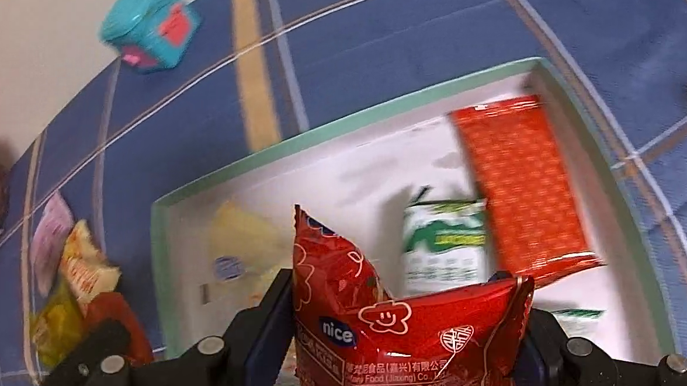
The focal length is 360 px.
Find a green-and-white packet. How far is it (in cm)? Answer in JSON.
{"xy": [446, 242], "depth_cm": 18.1}
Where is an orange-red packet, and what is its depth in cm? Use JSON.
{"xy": [519, 190], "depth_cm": 20.0}
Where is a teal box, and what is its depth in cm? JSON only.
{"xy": [151, 23], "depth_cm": 27.1}
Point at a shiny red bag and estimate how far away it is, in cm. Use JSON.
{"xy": [408, 341], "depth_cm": 8.2}
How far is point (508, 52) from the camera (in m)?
0.248
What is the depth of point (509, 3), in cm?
26.6
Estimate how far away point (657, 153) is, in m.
0.199
